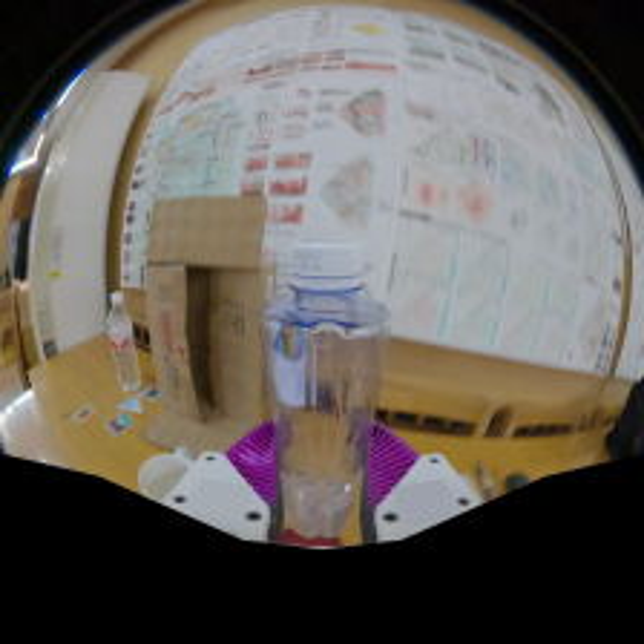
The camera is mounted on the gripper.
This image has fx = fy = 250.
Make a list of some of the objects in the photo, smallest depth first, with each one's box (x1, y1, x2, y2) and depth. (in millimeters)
1. white cup: [138, 448, 193, 500], 202 mm
2. small water bottle: [106, 293, 141, 391], 401 mm
3. cardboard box: [144, 196, 276, 454], 405 mm
4. small picture card: [118, 397, 144, 414], 408 mm
5. small picture card: [138, 385, 161, 400], 470 mm

